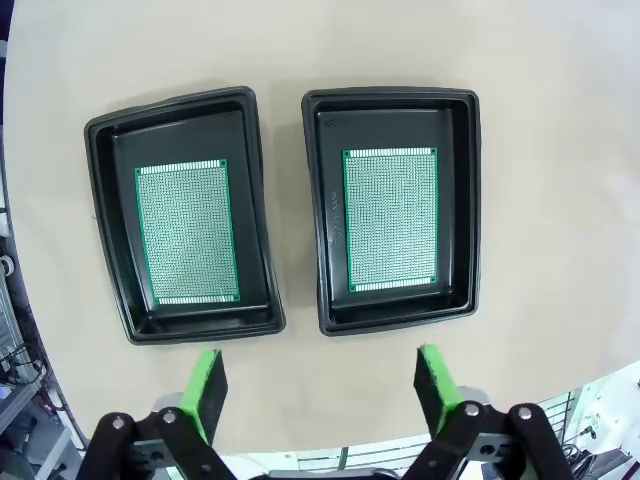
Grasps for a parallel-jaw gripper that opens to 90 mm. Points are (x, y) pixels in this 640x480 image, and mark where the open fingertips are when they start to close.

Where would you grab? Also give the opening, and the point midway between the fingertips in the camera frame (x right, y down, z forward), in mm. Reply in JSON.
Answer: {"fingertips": [[243, 198], [278, 199]], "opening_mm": 28, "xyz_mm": [-46, -36, 276]}

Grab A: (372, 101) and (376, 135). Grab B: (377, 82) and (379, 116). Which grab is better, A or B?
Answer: B

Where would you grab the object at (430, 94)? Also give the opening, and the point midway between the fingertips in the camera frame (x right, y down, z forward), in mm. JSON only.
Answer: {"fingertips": [[435, 223], [486, 215]], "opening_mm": 50, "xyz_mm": [122, -22, 294]}

